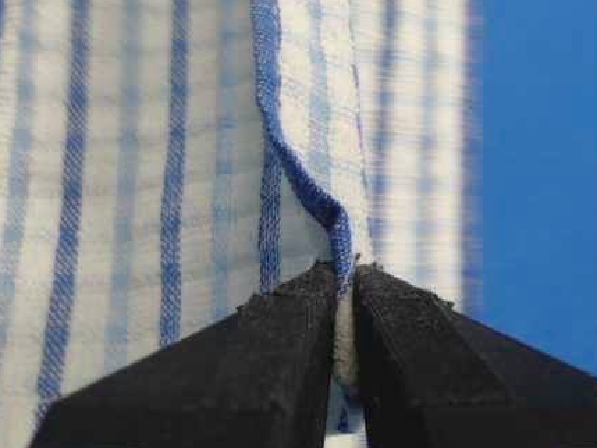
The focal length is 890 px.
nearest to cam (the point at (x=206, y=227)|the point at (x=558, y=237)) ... the point at (x=206, y=227)
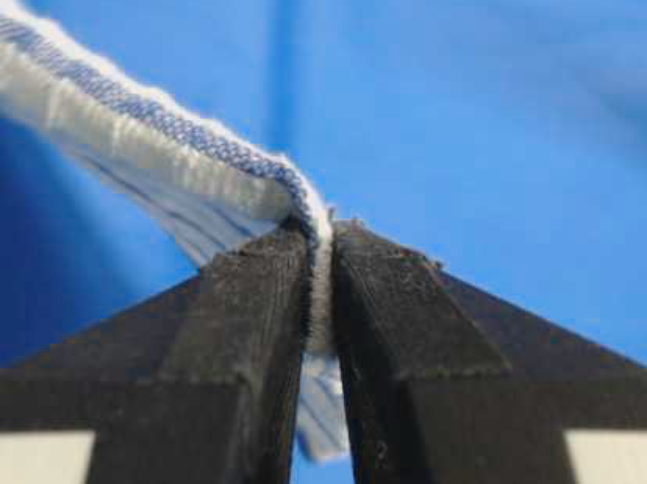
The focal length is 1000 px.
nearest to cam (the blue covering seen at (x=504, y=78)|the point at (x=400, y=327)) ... the point at (x=400, y=327)
